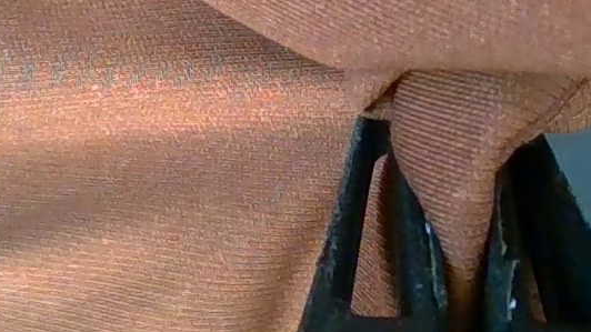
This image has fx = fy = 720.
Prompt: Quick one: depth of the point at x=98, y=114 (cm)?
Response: 14.5 cm

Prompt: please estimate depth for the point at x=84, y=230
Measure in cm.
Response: 15.7 cm

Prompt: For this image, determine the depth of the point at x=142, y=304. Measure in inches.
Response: 6.2 in

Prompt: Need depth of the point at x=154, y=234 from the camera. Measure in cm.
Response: 15.2 cm

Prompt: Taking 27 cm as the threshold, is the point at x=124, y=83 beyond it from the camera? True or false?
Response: false

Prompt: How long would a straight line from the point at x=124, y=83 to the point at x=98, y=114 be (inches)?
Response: 0.4 in

